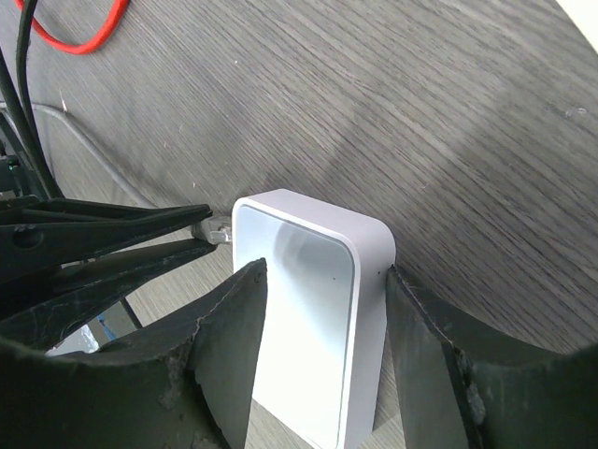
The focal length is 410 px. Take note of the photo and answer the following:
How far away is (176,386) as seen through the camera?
66 millimetres

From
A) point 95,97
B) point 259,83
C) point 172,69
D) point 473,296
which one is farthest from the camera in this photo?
point 95,97

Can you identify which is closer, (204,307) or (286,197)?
(204,307)

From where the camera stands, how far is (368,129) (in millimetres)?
143

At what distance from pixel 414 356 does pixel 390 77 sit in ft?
0.292

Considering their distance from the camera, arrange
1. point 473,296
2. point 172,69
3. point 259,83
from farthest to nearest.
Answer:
1. point 172,69
2. point 259,83
3. point 473,296

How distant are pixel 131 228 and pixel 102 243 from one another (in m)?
0.013

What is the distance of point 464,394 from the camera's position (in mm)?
59

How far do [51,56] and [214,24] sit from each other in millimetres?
232

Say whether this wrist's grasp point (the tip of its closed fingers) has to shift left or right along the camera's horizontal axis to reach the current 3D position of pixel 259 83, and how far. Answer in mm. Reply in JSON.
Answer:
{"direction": "left", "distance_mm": 26}

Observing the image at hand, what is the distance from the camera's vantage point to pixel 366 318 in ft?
0.462

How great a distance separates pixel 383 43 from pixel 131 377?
0.399ft

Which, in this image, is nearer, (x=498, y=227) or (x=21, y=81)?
(x=498, y=227)

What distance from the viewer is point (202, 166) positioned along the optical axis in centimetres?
22.6

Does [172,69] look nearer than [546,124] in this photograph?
No

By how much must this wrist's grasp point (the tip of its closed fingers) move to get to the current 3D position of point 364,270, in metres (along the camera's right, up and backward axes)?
(0.013, 0.002, 0.016)

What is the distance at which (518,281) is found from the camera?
0.117 metres

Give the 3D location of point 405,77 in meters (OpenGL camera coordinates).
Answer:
(0.034, 0.048, -0.128)

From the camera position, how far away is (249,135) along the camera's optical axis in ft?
0.623

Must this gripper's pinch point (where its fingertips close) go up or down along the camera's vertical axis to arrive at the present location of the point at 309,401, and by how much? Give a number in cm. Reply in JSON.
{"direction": "down", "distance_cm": 5.5}

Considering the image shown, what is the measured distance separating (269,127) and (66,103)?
0.253 meters

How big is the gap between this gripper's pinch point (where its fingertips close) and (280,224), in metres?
0.023

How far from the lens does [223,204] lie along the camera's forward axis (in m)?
0.220

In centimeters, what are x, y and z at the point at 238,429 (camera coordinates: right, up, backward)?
(-1.6, -5.5, -10.9)

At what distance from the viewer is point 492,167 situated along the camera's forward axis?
115 mm

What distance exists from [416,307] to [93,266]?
14.7 centimetres

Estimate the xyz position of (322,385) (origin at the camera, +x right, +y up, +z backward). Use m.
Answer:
(0.010, -0.063, -0.157)
